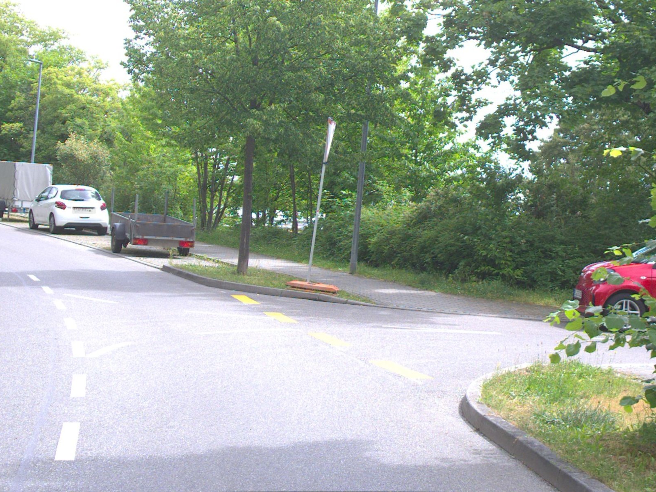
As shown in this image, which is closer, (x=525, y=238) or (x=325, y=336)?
(x=325, y=336)

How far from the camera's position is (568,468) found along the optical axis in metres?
8.09

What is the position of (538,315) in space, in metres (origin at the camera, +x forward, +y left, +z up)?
(22.38, -3.36, -1.11)

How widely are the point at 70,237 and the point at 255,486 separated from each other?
32.8 m

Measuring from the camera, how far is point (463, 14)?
89.9 feet

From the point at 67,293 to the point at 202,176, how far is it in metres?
25.6

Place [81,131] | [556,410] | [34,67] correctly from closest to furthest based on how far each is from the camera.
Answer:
[556,410] < [81,131] < [34,67]

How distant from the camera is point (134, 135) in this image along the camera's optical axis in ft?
168

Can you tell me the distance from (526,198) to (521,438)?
20109 millimetres

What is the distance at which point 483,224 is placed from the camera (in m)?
26.5

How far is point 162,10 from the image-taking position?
2770cm

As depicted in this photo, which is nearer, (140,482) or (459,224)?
(140,482)

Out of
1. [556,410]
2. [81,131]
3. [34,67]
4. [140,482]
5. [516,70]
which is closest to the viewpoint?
[140,482]

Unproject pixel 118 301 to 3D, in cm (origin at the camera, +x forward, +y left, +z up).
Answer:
(2119, 316, -84)

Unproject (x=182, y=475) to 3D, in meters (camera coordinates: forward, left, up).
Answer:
(8.21, 0.85, -1.33)

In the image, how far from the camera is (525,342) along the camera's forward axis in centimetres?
1787

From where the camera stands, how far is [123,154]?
55.2 metres

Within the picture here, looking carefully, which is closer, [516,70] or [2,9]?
[516,70]

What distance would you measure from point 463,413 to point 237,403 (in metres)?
1.81

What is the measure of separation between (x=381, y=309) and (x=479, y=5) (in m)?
8.04

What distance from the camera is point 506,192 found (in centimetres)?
2655

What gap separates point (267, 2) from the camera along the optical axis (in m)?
25.0

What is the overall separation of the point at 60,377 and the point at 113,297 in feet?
30.5
